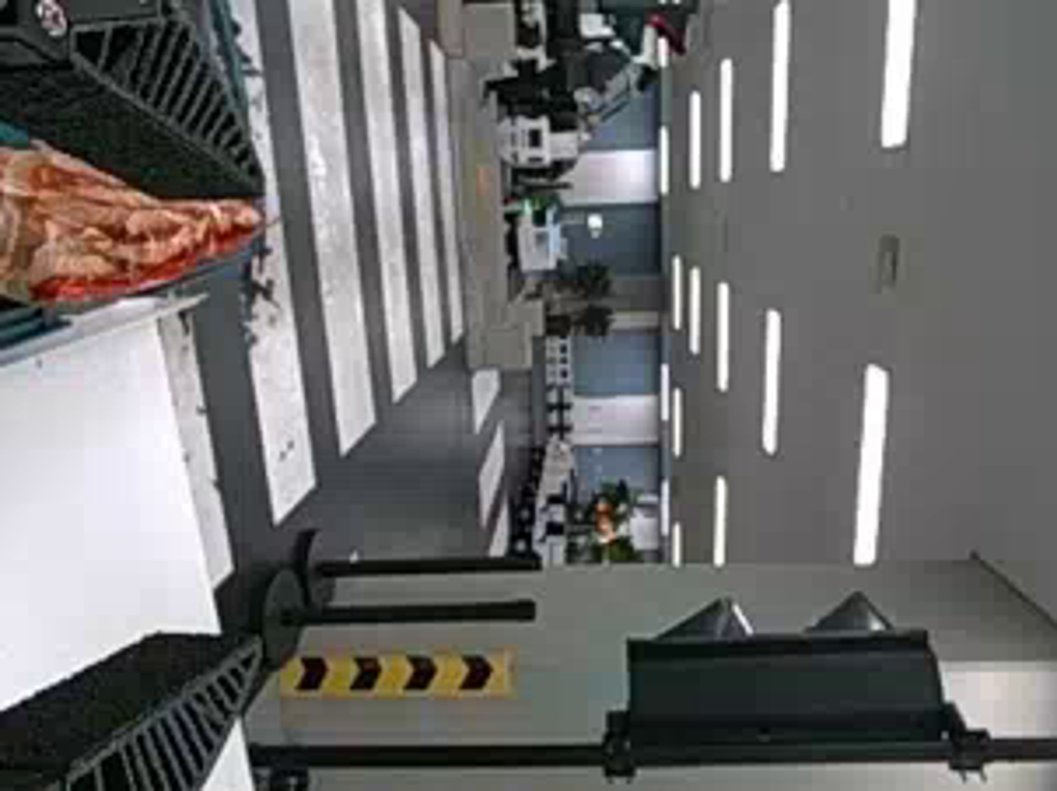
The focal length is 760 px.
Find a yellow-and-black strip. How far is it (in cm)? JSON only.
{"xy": [400, 673], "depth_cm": 255.2}
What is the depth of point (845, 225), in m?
4.67
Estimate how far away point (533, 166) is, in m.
9.13
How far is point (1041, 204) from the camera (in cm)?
265.4
